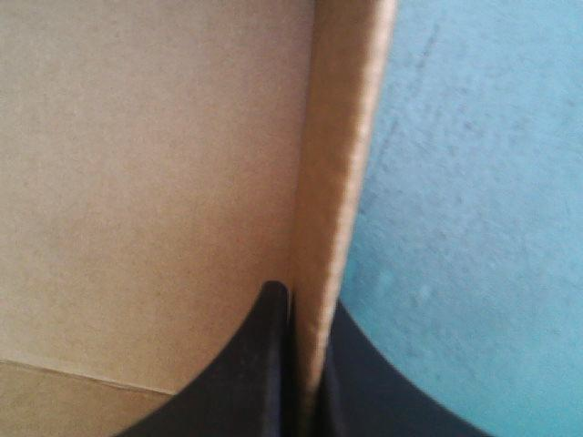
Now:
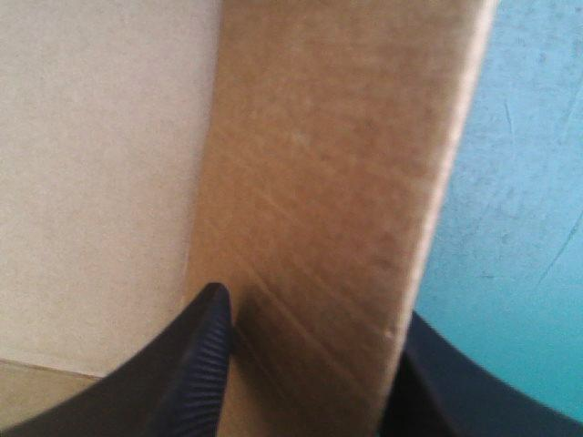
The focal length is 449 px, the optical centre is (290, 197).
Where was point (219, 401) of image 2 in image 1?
on the gripper
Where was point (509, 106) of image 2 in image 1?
[570, 203]
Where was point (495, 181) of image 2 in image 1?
[562, 258]
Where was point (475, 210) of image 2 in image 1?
[548, 280]
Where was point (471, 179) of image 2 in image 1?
[544, 256]
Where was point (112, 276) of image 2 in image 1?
hidden
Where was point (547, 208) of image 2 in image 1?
out of view
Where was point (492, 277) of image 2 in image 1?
[564, 337]
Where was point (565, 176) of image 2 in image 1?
out of view
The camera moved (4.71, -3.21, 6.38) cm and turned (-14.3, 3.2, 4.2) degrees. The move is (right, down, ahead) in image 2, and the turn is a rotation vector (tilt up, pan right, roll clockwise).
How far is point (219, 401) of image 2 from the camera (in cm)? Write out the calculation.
Match in image 1: it moves with the camera, so can't triangulate
Estimated depth ≈ 10.7 cm
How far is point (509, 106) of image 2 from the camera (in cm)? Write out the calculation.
Match in image 1: (570, 203)
Lens distortion: small
Without the rotation = (570, 203) rotated by (14.3, -3.2, -4.2) degrees = (540, 71)
Parallax in y = 71 - 106 = -35 px
Pixels from centre = 71 - 197 = -126 px
Depth = (focal length · move down - pixels from centre · move ahead) / parallax = (449 · (-3.21) - (-126) · 6.38) / (-35) = (-1441.29 - (-803.88)) / (-35) = -637.41 / (-35) = 18.2 cm
